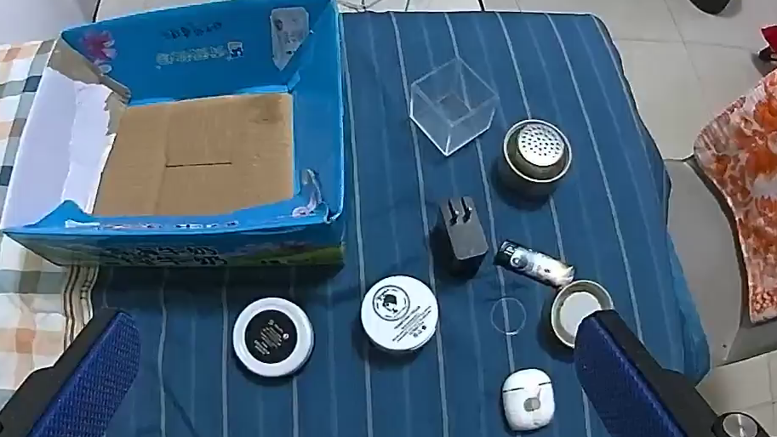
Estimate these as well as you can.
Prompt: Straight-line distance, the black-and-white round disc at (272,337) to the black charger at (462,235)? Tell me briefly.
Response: Close to 7.5 in.

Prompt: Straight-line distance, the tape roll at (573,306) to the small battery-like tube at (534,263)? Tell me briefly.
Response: Close to 2.3 in.

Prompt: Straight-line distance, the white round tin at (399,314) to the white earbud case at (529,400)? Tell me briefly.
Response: Close to 5.5 in.

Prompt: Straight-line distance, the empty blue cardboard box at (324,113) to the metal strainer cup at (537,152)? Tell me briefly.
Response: Close to 8.1 in.

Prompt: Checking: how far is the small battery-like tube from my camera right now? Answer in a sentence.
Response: The small battery-like tube sits about 18.5 in away.

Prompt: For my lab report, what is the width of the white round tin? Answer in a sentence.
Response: That'd be about 2.6 in.

